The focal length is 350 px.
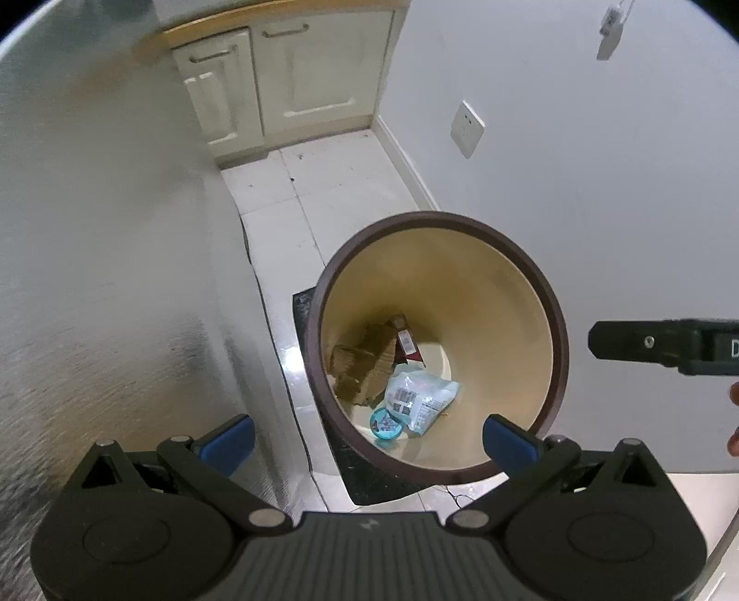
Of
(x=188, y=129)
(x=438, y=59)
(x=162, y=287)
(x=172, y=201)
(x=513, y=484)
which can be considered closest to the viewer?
(x=513, y=484)

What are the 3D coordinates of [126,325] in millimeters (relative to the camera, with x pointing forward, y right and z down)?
(165, -142, -7)

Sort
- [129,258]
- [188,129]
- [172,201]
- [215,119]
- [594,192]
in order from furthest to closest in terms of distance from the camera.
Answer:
[215,119]
[188,129]
[594,192]
[172,201]
[129,258]

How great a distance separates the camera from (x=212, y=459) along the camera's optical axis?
9.7 centimetres

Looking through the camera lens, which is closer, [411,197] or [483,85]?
[483,85]

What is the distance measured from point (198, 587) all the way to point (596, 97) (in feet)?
1.862

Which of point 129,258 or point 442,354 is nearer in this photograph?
point 129,258

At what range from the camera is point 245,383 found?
408 mm

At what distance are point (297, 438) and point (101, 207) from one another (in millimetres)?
594

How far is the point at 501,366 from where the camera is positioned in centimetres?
40.6

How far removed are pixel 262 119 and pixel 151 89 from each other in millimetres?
563

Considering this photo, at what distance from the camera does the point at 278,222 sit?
0.863 meters

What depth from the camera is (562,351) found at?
0.984ft

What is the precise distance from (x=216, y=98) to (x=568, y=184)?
786 mm

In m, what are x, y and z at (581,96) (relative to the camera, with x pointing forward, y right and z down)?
(0.328, 0.303, -0.340)

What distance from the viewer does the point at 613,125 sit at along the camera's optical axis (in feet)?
1.009

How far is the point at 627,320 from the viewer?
1.379 feet

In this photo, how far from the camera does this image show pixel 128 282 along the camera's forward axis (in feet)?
0.590

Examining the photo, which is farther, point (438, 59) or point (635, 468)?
point (438, 59)

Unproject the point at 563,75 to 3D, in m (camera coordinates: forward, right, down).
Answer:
(0.332, 0.286, -0.382)

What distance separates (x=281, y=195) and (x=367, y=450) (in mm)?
829

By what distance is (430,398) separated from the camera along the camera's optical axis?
0.477m

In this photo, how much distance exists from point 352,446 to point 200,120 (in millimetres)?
856
